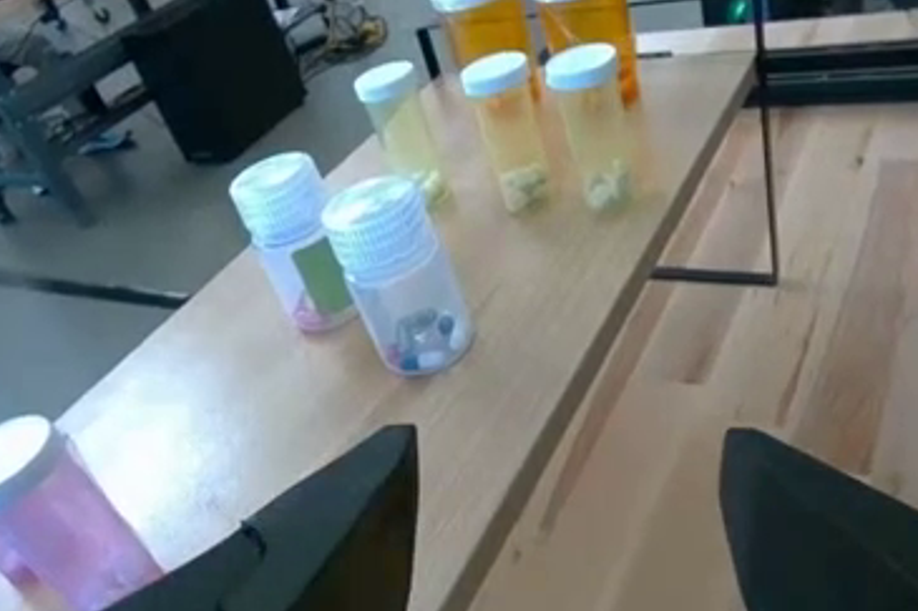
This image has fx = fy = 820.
Suppose a laser rangefinder on the camera measures both. Which reflection returns later, the white ribbed cap at pixel x=280, y=189 or the pink bottle at pixel x=21, y=484?

The white ribbed cap

A robot reported the white ribbed cap at pixel x=280, y=189 as the more distant object compared with the pink bottle at pixel x=21, y=484. Was that report accurate?

Yes

If the pink bottle at pixel x=21, y=484 and the white ribbed cap at pixel x=280, y=189 are sorted by x with reverse=True, which ends up last, the white ribbed cap at pixel x=280, y=189 or the pink bottle at pixel x=21, y=484?

The pink bottle

If the column index for the white ribbed cap at pixel x=280, y=189 were accidentally copied from the pink bottle at pixel x=21, y=484, would it be too large or too small, with columns numbered left to right?

Too small

